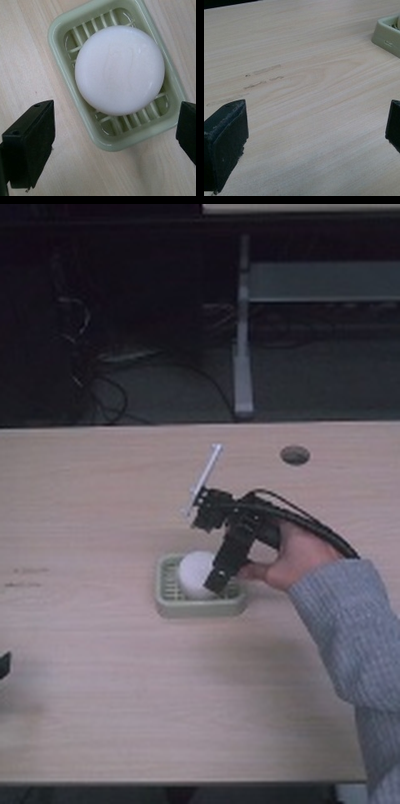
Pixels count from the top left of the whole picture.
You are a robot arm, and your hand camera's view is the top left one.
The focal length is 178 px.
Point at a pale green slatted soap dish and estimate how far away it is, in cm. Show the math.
Location: (164, 122)
Edges: (70, 92), (166, 48)
Apparent span = √((166 - 70)² + (92 - 48)²) = 106 px
Actual span ≈ 8.5 cm
Depth = focal length × actual span / apparent span = 178 × 8.5 / 106 = 14.3 cm
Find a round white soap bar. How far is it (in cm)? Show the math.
Location: (120, 69)
Edges: (74, 70), (164, 70)
Apparent span = 164 - 74 = 90 px
Actual span ≈ 6.3 cm
Depth = focal length × actual span / apparent span = 178 × 6.3 / 90 = 12.5 cm
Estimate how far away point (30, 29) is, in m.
0.179
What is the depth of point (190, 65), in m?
0.172
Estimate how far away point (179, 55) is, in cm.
17.2
